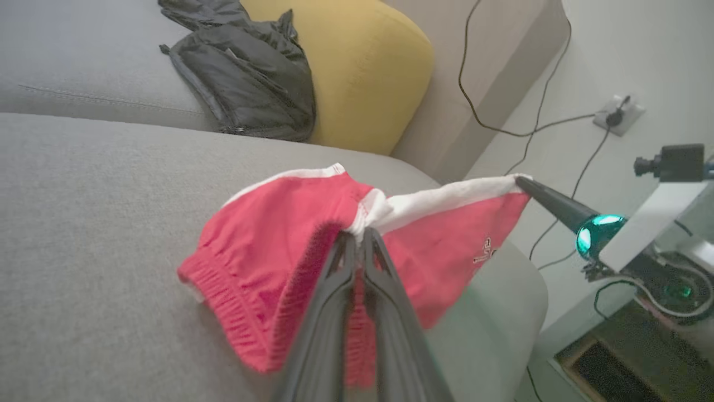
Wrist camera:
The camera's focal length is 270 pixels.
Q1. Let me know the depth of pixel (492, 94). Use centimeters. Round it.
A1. 75

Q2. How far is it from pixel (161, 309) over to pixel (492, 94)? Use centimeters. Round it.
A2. 85

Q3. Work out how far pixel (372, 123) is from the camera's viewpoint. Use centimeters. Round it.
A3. 77

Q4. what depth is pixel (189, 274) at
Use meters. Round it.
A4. 0.15

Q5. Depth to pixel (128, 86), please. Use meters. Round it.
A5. 0.43

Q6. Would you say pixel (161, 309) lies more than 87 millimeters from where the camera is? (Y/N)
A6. Y

